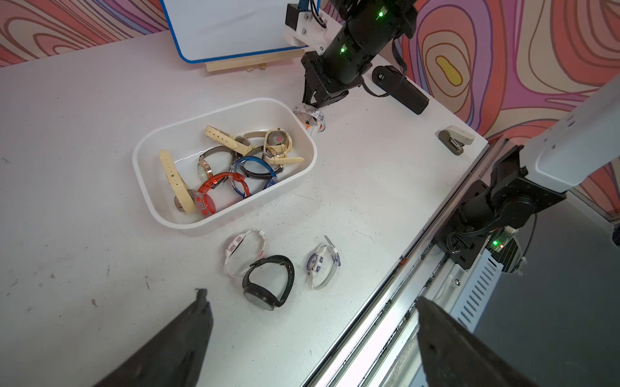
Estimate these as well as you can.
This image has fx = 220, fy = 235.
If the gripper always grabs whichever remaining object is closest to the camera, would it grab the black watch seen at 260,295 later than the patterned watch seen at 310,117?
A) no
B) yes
A)
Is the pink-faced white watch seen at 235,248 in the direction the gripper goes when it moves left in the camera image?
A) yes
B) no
A)
